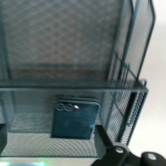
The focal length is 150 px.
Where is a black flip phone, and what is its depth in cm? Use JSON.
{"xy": [74, 119], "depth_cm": 24.7}
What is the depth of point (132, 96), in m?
0.229
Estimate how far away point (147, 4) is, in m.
0.197
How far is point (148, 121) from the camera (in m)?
0.437
